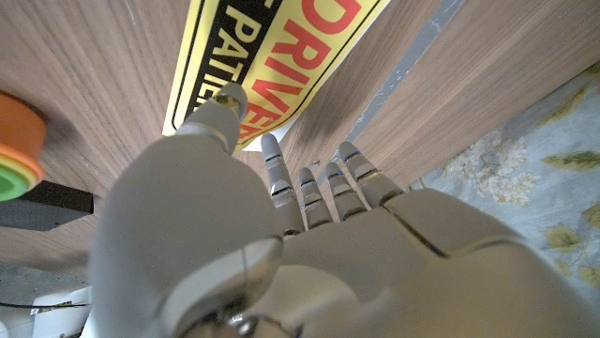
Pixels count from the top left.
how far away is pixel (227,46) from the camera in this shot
About 5.2 inches
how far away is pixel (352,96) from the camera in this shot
About 7.8 inches
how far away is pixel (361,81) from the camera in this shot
About 7.3 inches
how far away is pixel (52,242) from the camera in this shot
About 11.9 inches
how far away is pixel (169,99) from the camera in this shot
About 6.1 inches
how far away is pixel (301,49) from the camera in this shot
About 5.7 inches
